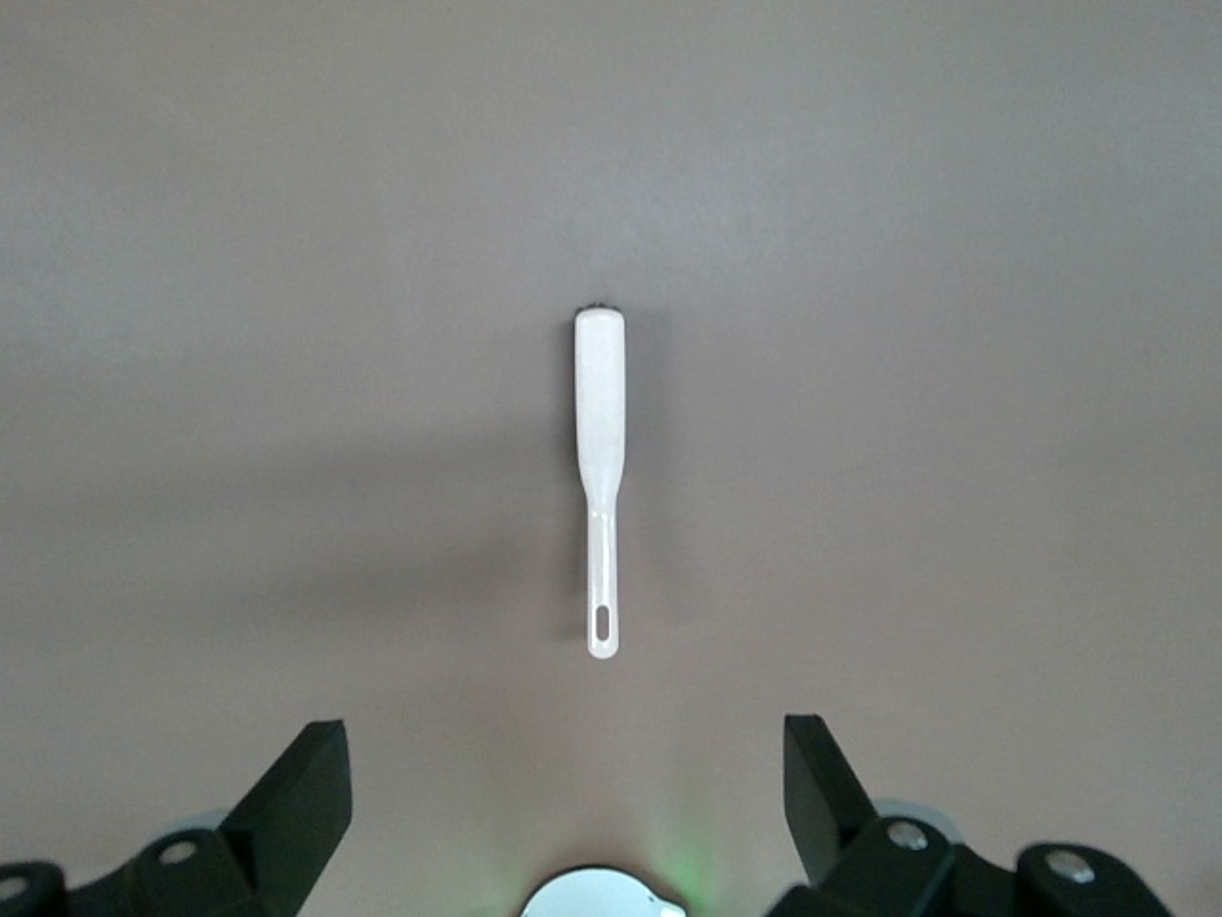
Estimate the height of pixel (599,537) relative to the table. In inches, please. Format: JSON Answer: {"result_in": 2.1}
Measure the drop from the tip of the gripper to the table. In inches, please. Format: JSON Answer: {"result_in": 18.9}
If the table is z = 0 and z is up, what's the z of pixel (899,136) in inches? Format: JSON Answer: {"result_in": 0.0}
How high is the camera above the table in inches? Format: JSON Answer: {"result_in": 24.7}
